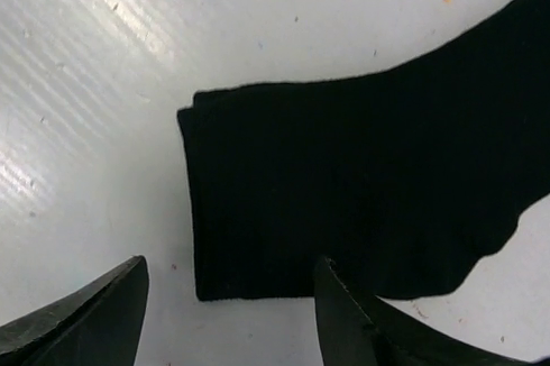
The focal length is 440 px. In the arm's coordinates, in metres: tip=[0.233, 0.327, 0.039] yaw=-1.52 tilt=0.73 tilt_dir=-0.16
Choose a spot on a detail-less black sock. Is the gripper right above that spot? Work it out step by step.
Detail-less black sock: at (401, 173)
Going straight down, the gripper lands at: (219, 250)
Error right in the image ≈ 0.078 m
Error up in the image ≈ 0.030 m
Image right, in the arm's axes = (cos(yaw), sin(yaw)) = (cos(-1.52), sin(-1.52)) = (0.051, -0.999)
Image up, in the arm's axes = (-sin(yaw), cos(yaw)) = (0.999, 0.051)
Move = error right × image right + error up × image up = 0.078 × (0.051, -0.999) + 0.030 × (0.999, 0.051) = (0.034, -0.076) m
Target = tip + move = (0.233, 0.327) + (0.034, -0.076) = (0.267, 0.251) m
Distance to move = √(0.034² + (-0.076)²) = 0.083 m
Lined up (within 0.02 m)? 0.083 ≥ 0.02, so no
